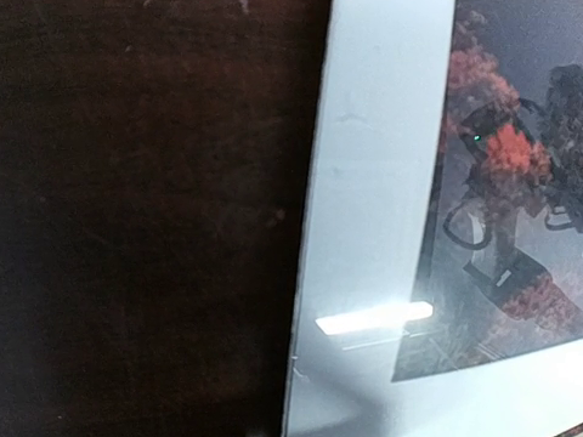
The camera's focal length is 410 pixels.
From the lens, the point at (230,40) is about 68 mm away.
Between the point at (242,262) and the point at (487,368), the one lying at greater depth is the point at (487,368).
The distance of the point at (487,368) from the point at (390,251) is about 53 mm.
